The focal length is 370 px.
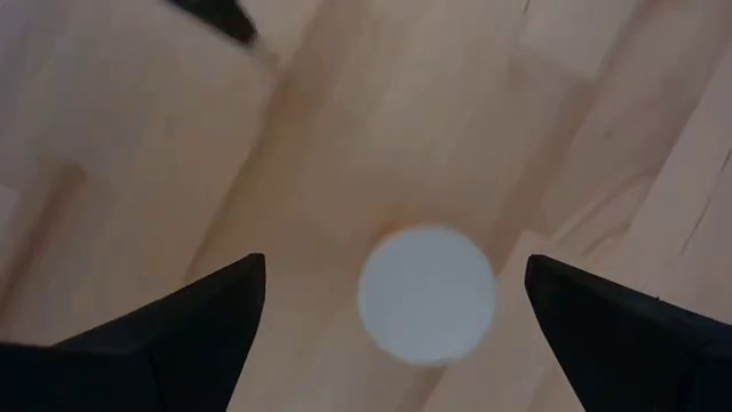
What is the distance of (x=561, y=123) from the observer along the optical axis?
18.8 cm

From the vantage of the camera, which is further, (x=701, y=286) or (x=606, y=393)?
(x=701, y=286)

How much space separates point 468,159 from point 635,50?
0.102 meters

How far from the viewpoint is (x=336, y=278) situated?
18.9cm

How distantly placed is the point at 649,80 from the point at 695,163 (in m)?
0.049

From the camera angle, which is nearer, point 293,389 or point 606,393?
point 606,393

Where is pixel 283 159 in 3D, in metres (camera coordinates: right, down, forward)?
(-0.043, -0.025, 0.187)

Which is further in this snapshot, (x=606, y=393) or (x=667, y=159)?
(x=667, y=159)

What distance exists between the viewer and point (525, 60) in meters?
0.187

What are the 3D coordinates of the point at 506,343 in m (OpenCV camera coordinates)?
(0.071, 0.070, 0.190)

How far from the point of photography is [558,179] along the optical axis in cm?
18.8

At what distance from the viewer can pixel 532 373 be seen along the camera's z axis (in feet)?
0.627

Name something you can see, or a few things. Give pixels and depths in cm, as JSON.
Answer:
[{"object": "white cap", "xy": [427, 294], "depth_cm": 12.0}]

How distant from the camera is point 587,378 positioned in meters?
0.082

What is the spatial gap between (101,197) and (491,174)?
0.653ft

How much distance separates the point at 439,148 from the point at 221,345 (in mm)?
141

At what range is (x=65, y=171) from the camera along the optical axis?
7.33 inches

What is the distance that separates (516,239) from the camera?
18.9 centimetres
